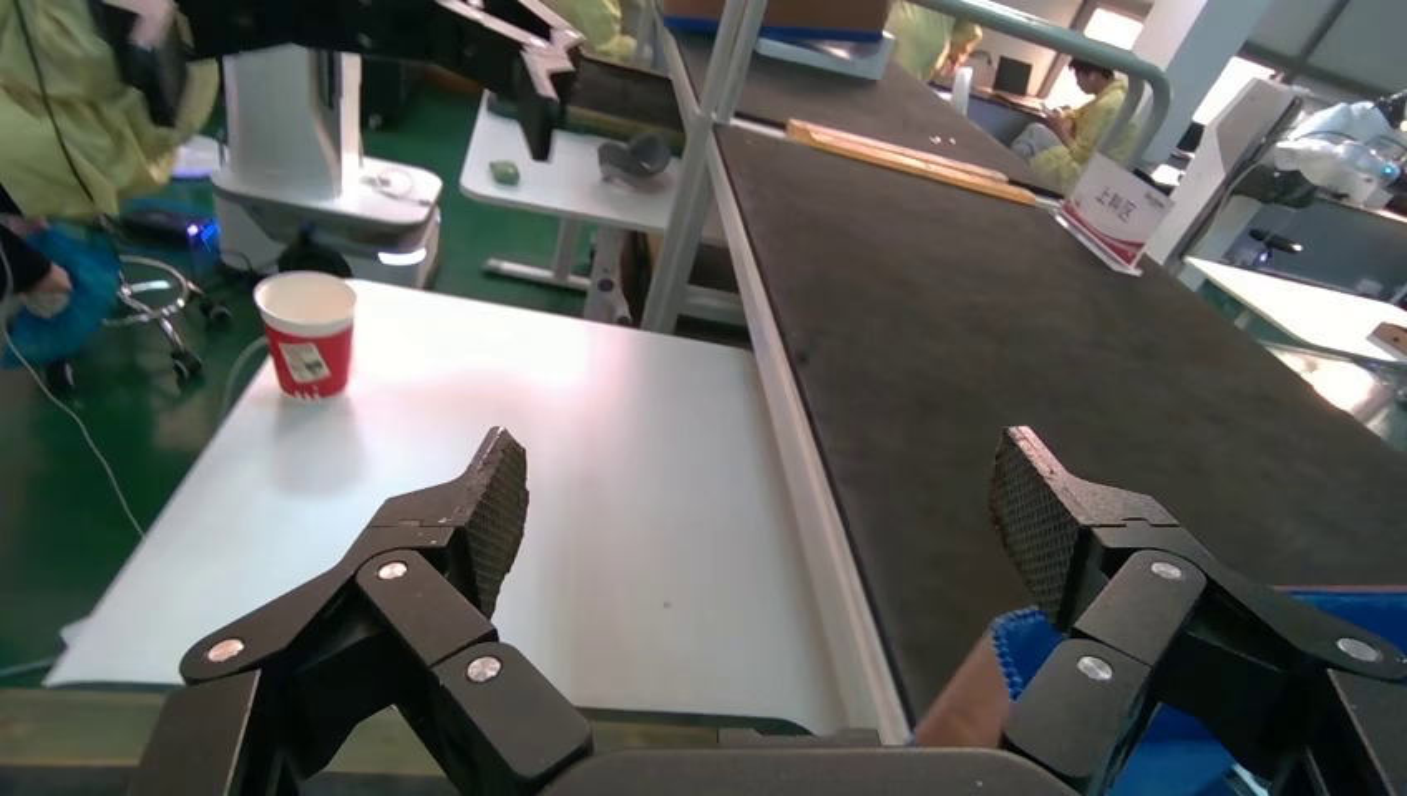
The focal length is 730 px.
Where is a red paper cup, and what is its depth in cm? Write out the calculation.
Position in the image: (311, 330)
Edge pixels: (305, 272), (305, 397)
Size in the image = 397 − 272 = 125 px
Real size ≈ 11.6 cm
Distance from the camera = focal length × real size ÷ size in the image = 730 × 11.6 ÷ 125 = 67.7 cm
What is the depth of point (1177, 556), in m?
0.104
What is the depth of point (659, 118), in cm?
145.6
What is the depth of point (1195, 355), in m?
0.768
